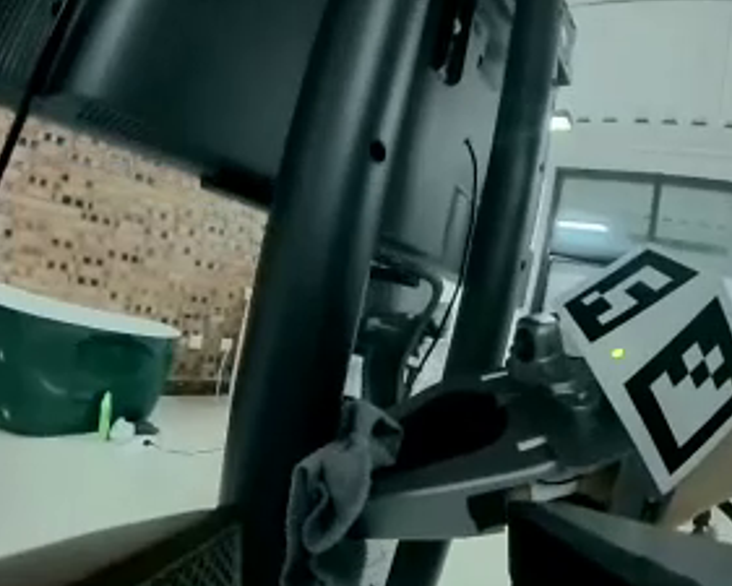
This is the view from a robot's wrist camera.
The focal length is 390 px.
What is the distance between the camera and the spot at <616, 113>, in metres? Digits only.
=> 2.89
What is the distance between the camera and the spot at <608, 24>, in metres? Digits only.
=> 1.98
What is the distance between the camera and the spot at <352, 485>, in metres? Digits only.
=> 0.12
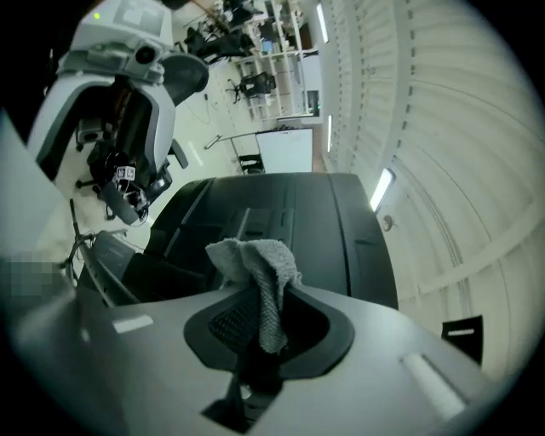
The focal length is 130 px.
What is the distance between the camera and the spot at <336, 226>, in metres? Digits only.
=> 0.28
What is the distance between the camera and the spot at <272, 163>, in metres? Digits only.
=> 2.20
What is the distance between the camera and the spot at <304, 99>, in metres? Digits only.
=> 3.07
